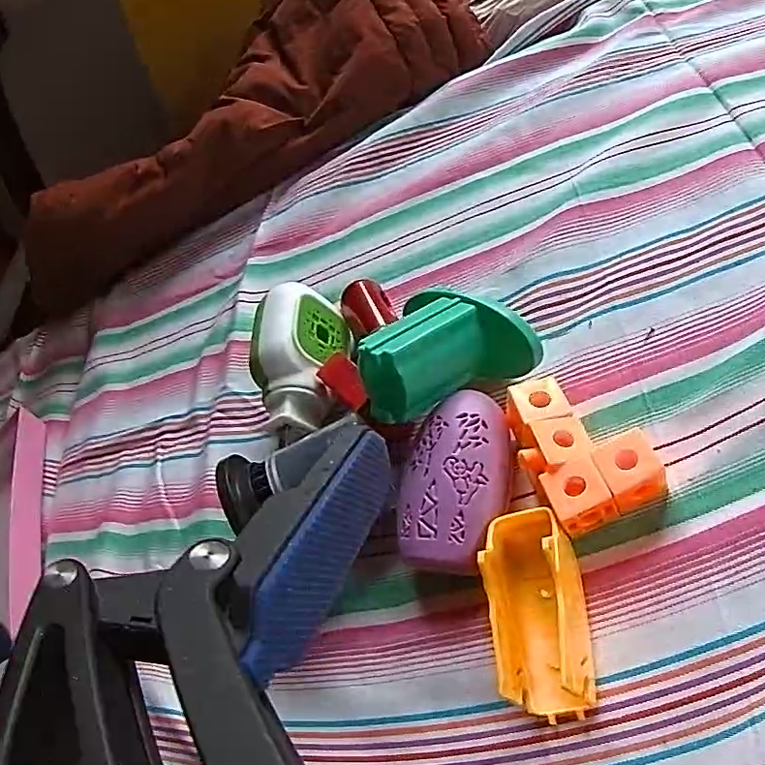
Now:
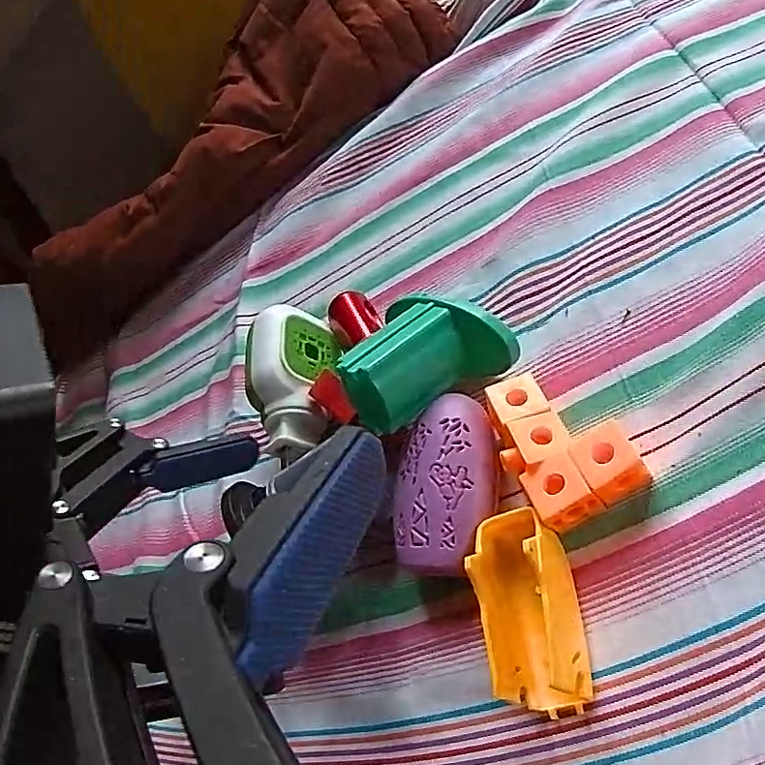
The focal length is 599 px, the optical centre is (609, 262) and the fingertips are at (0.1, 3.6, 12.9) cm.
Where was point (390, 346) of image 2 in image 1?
[415, 334]
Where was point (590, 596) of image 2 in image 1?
[598, 602]
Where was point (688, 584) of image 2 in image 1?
[699, 595]
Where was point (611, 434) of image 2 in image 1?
[636, 442]
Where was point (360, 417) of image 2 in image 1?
[372, 404]
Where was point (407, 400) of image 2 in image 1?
[424, 391]
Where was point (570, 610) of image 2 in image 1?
[579, 615]
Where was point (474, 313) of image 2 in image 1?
[501, 312]
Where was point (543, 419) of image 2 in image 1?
[565, 423]
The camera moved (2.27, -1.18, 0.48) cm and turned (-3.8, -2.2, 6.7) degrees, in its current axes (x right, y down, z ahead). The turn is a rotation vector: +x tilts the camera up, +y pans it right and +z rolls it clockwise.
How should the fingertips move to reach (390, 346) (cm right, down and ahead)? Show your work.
In image 1: (415, 334)
Lens distortion: too large to triangulate
Depth by eye ≈ 22.9 cm
Right of the camera ≈ -8.9 cm
Down from the camera ≈ 3.4 cm
Offset = (right, down, depth) - fingertips = (-8.9, 3.4, 22.9) - (0.1, 3.6, 12.9) = (-9.0, -0.2, 10.0) cm
Between the fingers? no
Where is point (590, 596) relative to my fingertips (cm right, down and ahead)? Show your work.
In image 1: (598, 602)
Lens distortion: too large to triangulate
Depth by eye ≈ 18.2 cm
Right of the camera ≈ -0.7 cm
Down from the camera ≈ 11.4 cm
Offset = (right, down, depth) - fingertips = (-0.7, 11.4, 18.2) - (0.1, 3.6, 12.9) = (-0.8, 7.8, 5.3) cm
Between the fingers? no
